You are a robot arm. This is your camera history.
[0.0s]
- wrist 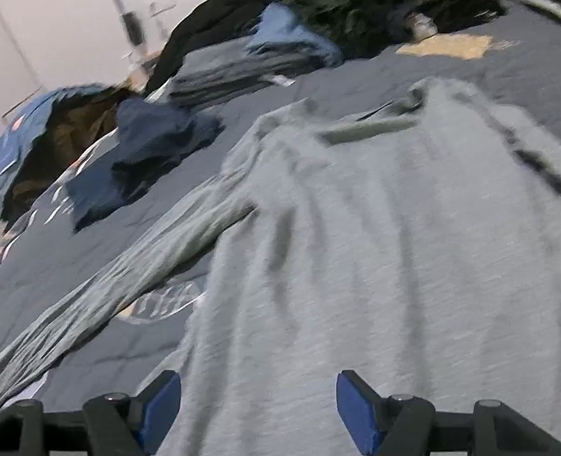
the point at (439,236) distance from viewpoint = 11.8 inches.
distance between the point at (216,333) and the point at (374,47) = 28.2 inches.
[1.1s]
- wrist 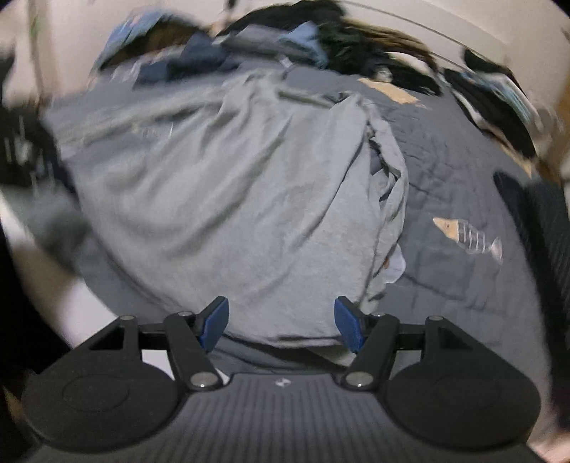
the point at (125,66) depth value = 26.5 inches.
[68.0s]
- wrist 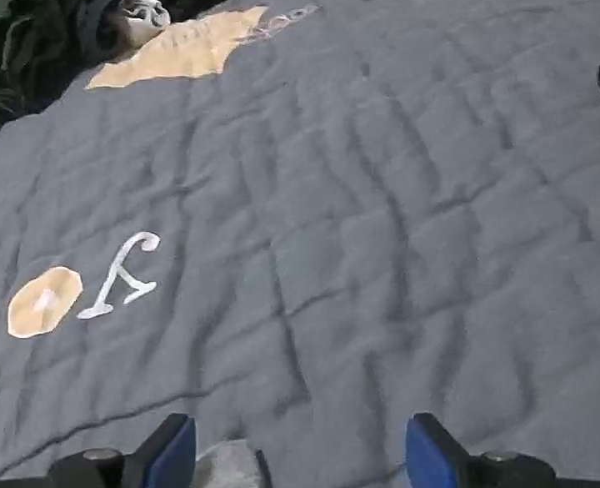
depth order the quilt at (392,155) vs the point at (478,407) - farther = The quilt at (392,155).
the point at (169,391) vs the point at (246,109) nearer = The point at (169,391).
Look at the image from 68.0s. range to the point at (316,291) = 12.1 inches.
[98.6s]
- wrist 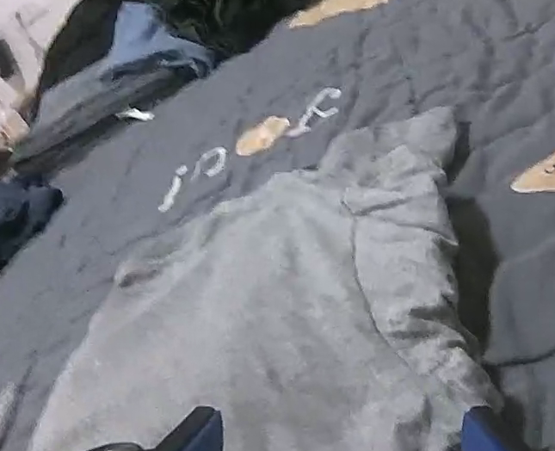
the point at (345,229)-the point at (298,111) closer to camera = The point at (345,229).
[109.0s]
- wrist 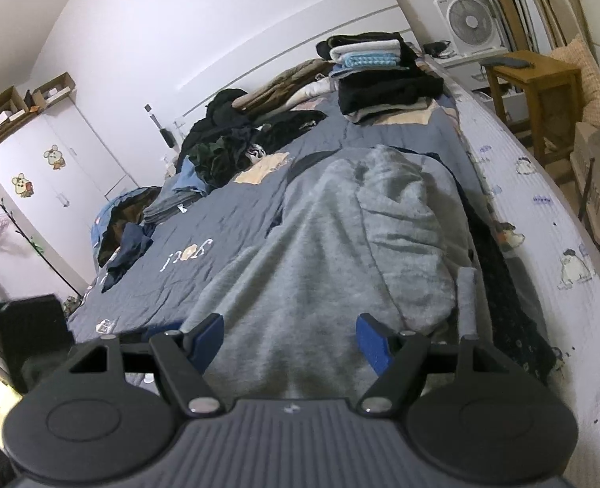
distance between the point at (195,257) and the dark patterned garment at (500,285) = 27.3 inches.
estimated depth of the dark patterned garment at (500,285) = 9.8 inches.
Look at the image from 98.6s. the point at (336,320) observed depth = 10.3 inches.
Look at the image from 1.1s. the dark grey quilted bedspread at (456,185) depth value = 15.9 inches.
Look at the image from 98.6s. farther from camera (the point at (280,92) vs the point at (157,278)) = The point at (280,92).
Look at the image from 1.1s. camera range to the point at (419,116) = 24.2 inches.
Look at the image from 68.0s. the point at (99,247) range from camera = 15.8 inches.
